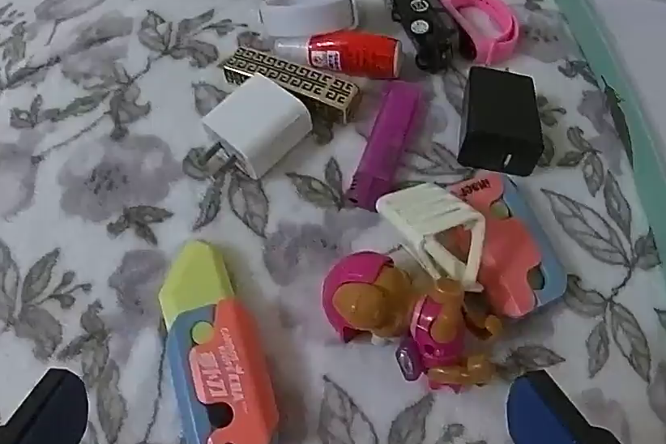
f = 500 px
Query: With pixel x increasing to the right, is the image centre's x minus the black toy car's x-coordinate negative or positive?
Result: negative
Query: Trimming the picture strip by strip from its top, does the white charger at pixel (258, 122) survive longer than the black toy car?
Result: yes
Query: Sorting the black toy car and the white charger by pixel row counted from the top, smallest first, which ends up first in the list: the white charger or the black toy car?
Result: the black toy car
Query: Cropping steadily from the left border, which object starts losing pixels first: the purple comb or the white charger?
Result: the white charger
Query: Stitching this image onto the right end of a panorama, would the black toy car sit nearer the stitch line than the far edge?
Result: no
